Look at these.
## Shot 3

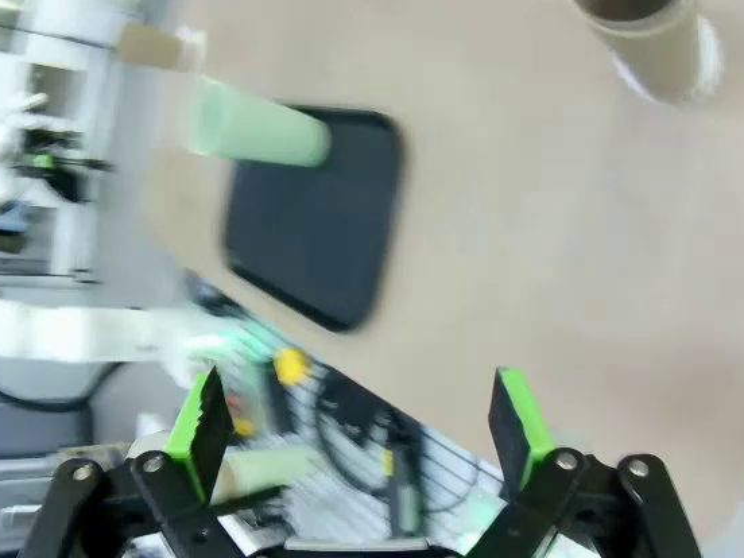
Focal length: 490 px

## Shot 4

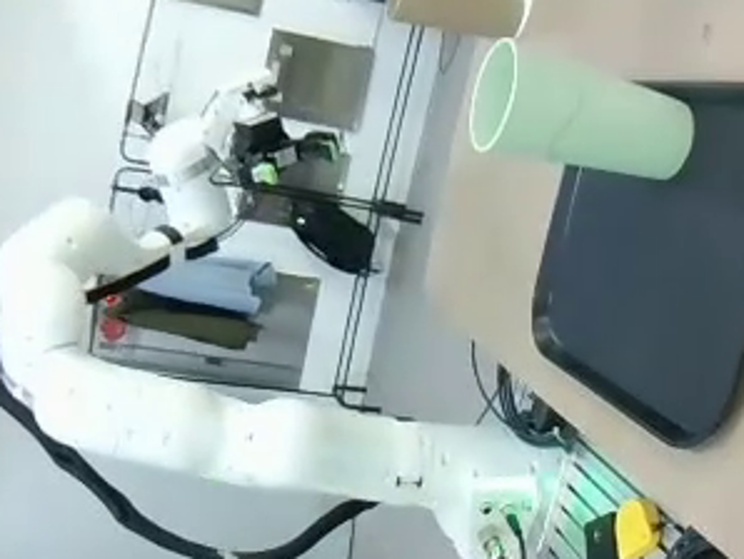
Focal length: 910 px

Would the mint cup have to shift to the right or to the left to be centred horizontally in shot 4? Left.
